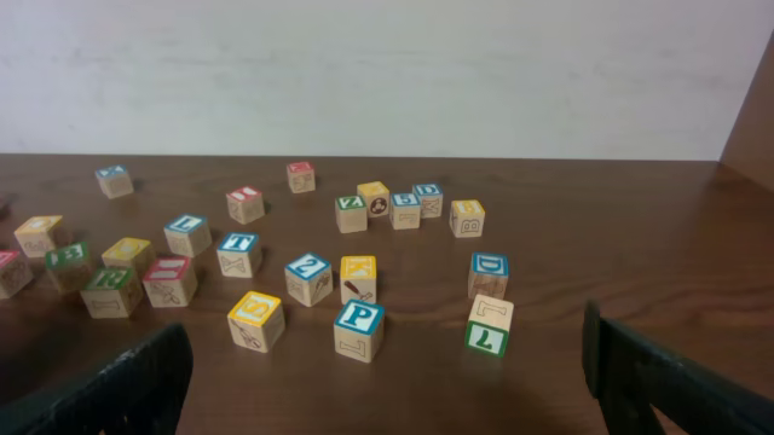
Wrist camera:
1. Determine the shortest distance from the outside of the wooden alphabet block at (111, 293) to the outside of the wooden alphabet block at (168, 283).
0.9 cm.
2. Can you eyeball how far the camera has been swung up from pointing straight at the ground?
58°.
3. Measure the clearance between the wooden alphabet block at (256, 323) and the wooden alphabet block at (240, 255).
5.9 cm.
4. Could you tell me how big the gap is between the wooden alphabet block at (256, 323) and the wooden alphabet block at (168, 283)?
6.3 cm.
